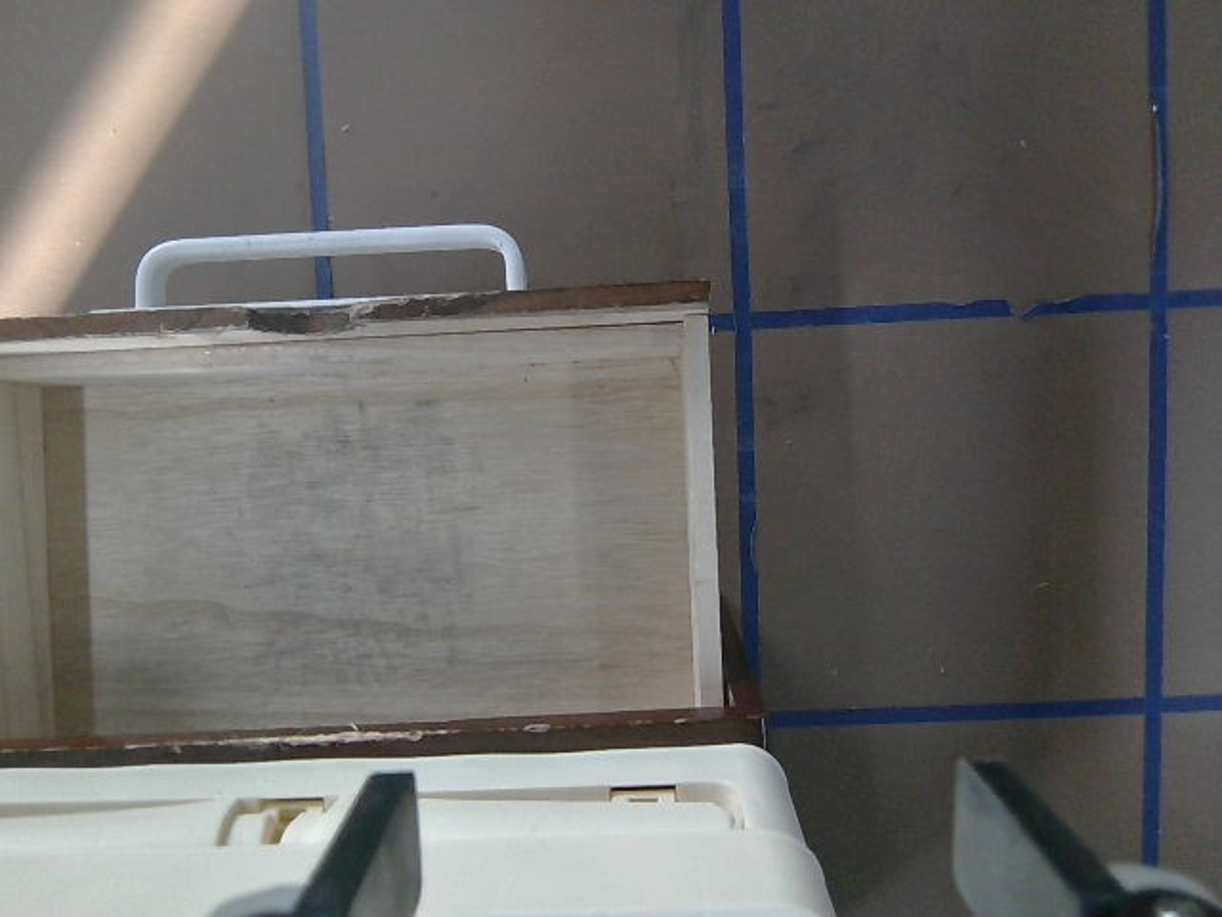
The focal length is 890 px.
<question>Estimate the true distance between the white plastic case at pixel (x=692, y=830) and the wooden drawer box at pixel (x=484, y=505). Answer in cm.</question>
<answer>19.1 cm</answer>
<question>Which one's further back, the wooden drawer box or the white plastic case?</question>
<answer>the wooden drawer box</answer>
